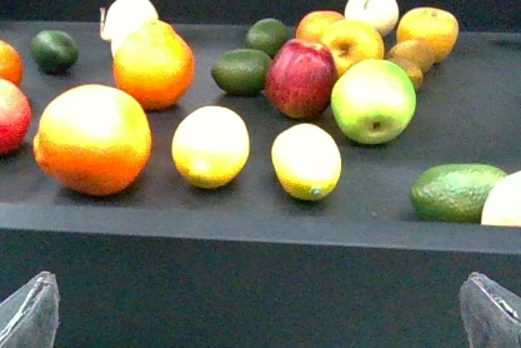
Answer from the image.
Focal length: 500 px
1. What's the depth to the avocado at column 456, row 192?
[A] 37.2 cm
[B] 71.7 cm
A
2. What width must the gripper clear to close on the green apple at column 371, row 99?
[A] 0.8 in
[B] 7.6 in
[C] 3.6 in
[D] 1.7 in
C
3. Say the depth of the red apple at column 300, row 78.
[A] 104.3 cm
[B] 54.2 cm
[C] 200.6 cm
B
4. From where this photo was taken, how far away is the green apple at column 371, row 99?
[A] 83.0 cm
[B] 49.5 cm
B
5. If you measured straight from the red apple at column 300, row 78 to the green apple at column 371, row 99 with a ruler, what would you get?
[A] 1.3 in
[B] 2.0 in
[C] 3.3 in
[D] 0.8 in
C
